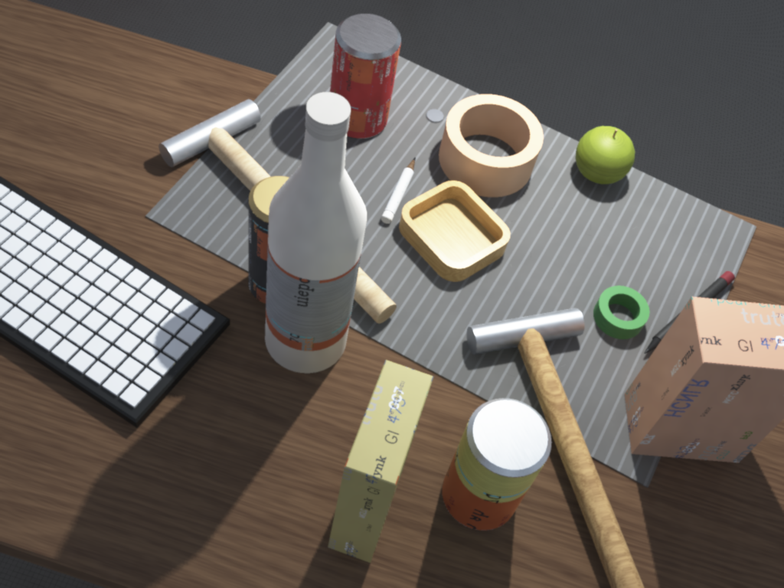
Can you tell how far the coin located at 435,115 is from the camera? 107.9 cm
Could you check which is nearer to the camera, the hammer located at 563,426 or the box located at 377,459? The box
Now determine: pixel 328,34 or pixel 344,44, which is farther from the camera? Pixel 328,34
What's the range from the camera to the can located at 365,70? 96.2 cm
